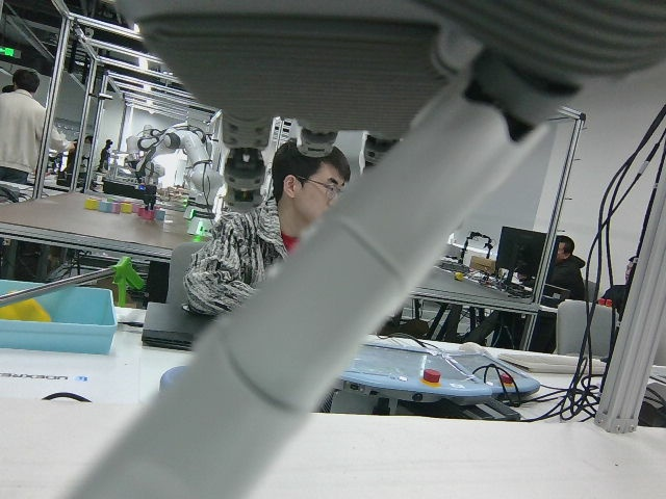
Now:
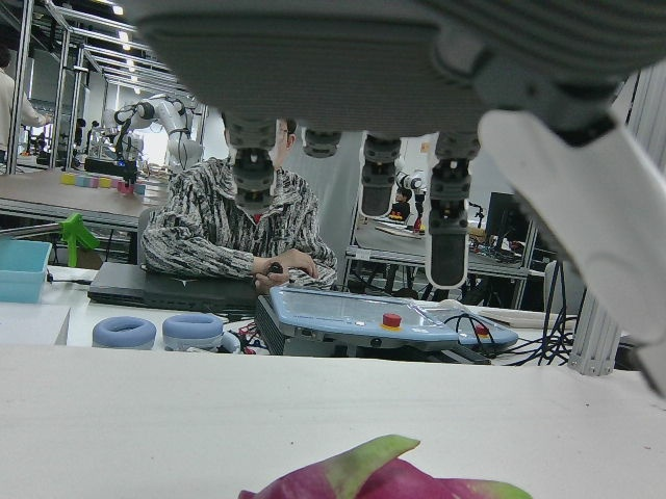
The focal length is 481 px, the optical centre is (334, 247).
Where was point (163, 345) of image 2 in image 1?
hidden
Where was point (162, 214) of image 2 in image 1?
[206, 258]
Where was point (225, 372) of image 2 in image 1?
[296, 432]
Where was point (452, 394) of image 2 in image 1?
[495, 454]
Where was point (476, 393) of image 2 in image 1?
[516, 453]
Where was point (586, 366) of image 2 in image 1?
[612, 424]
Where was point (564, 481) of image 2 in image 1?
out of view
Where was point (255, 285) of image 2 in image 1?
hidden
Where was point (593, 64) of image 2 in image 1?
on the gripper
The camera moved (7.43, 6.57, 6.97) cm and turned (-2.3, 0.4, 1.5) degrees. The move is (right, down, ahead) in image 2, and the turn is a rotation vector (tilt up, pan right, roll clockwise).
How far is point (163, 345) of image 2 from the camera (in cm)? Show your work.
In image 1: hidden, so can't triangulate
Depth ≈ 75.2 cm
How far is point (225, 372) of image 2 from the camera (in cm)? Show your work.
In image 1: (296, 432)
Lens distortion: small
Without the rotation = (296, 432) rotated by (2.3, -0.4, -1.5) degrees = (298, 411)
Parallax in x = 298 − 225 = 73 px
Pixels from centre = 298 − 334 = -36 px
Depth = (focal length × move right − pixels from centre × move ahead) / parallax = (481 × 7.43 − (-36) × 6.97) / 73 = (3573.83 − (-250.92)) / 73 = 3824.75 / 73 = 52.4 cm
